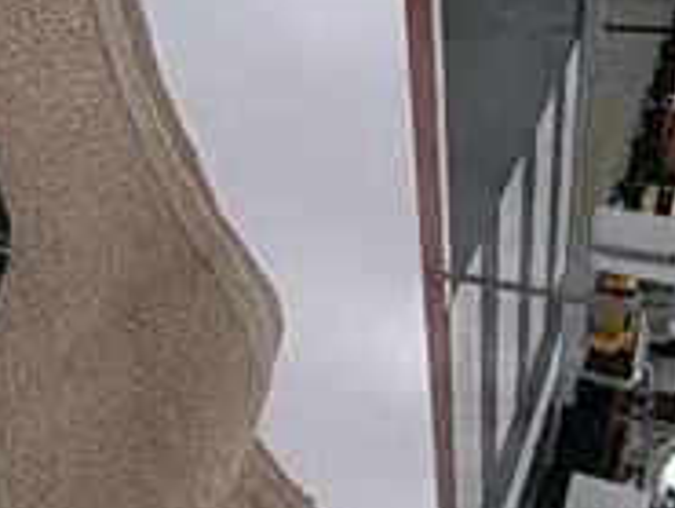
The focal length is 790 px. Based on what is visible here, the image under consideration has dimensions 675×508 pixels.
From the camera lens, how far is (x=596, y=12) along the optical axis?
19.766 ft

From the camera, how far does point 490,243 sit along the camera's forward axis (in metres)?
4.268

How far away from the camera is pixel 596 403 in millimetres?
9005

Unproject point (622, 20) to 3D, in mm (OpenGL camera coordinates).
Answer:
(2351, 1954, -6800)

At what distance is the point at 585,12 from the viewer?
570.2 cm

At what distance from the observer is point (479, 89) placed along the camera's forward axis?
3624 millimetres

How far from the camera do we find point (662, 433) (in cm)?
911.2

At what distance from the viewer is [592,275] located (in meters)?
8.141

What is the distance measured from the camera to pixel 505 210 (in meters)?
4.441

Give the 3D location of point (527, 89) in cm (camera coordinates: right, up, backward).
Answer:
(103.7, 91.4, -448.7)

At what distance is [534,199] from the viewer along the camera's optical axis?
5083 millimetres
